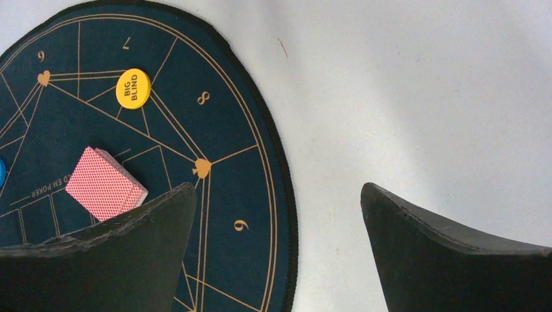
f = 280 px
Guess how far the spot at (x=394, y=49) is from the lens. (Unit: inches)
10.5 inches

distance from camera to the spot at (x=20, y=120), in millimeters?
407 millimeters

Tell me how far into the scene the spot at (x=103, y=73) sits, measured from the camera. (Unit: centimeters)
36.6 centimeters

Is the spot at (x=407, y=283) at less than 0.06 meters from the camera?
no

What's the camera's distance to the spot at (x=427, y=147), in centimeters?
25.2 centimeters

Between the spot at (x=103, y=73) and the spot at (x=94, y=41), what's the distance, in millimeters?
50 millimeters

